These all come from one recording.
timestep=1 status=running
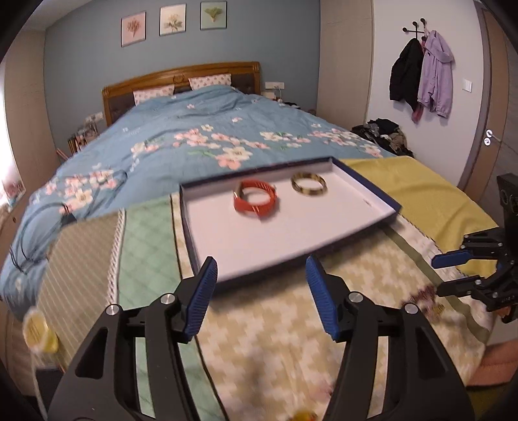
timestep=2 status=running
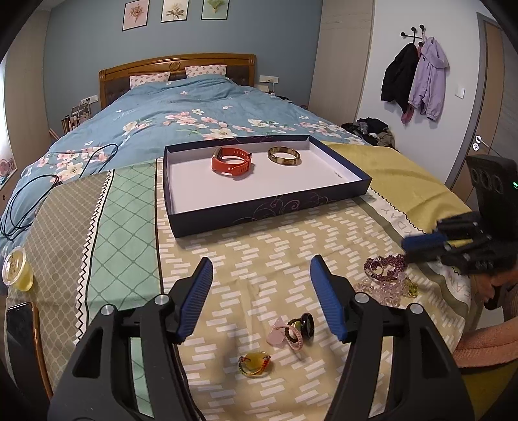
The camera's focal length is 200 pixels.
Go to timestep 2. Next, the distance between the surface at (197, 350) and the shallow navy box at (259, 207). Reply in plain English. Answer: Looks like 156 millimeters.
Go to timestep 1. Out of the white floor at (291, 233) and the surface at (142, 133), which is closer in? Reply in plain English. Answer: The white floor at (291, 233) is in front.
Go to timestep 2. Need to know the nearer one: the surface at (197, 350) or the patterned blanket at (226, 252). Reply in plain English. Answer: The surface at (197, 350), by the look of it.
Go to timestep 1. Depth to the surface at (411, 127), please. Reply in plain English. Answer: The surface at (411, 127) sits about 1299 millimeters away.
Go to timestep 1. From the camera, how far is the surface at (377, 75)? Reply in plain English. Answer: The depth is 1406 millimeters.
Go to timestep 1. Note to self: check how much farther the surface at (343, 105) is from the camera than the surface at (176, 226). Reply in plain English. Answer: 1757 millimeters.
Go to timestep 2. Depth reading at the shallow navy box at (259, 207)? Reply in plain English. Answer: The depth is 220 millimeters.
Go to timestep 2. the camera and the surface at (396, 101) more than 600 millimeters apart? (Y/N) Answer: Y.
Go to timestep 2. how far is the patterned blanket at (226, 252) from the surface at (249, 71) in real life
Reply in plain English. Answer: It's about 2385 millimeters.
